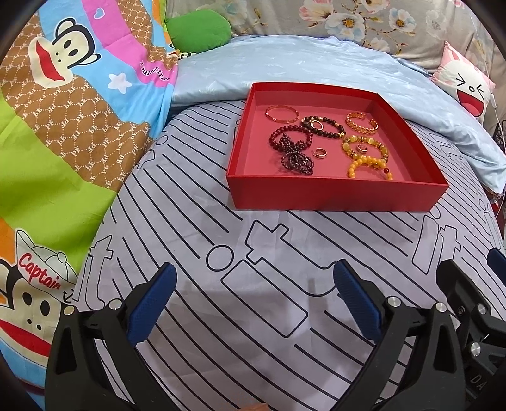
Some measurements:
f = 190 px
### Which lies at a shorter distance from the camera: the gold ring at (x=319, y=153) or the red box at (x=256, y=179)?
The red box.

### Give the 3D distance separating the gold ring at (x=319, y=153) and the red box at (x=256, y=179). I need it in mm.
About 127mm.

